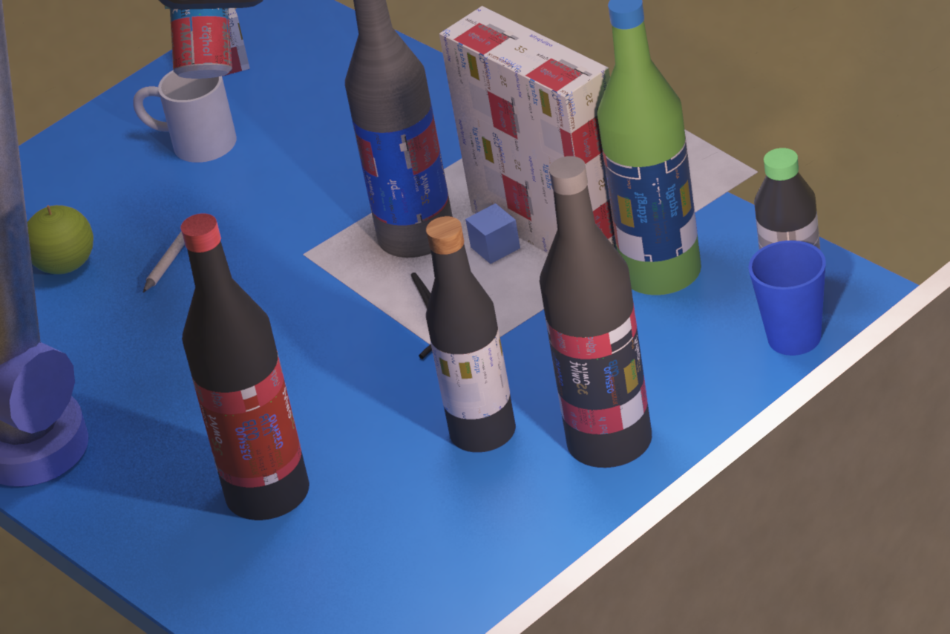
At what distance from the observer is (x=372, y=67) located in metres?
2.748

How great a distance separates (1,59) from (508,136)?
516 mm

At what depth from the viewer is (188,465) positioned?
269.1 centimetres

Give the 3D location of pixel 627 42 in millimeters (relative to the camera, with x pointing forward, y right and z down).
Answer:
(2626, 134, -240)

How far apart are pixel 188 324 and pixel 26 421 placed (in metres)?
0.227

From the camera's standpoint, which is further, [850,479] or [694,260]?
[694,260]

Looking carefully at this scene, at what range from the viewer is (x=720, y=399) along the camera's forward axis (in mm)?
2656

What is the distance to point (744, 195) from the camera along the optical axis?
3.918m

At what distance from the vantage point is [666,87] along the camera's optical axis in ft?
8.750

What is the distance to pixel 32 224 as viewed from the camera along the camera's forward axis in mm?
2905

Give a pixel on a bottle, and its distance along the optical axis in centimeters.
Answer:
(646, 163), 268.2 centimeters

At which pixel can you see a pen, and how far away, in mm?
(164, 262), 2910 mm

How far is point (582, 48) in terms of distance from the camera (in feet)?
13.870

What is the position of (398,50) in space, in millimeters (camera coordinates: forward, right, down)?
(2752, -70, -244)

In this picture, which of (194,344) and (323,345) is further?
(323,345)

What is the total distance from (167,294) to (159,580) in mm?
394

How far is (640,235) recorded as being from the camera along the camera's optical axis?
273.7cm

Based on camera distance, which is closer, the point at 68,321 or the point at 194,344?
the point at 194,344

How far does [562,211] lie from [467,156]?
0.418 metres
